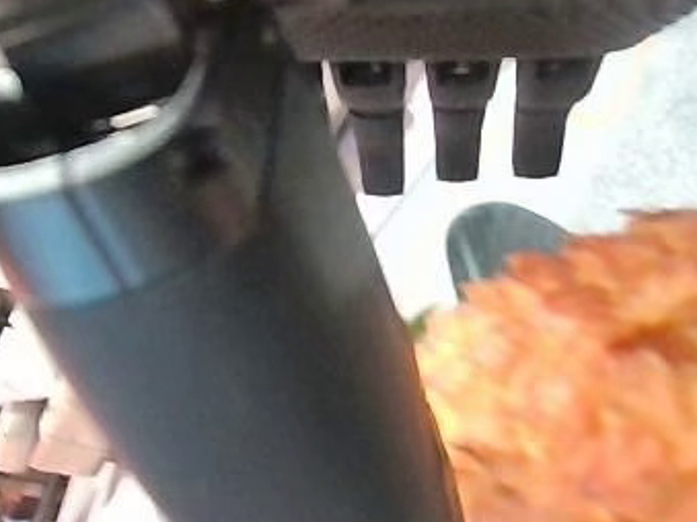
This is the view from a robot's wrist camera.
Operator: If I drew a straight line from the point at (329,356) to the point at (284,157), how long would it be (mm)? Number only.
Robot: 23
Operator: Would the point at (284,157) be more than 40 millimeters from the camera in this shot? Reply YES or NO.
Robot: YES.
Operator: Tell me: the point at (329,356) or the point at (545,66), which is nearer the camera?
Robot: point at (329,356)
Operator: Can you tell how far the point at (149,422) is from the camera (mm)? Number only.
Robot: 65
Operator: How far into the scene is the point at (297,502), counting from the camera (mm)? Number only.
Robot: 78
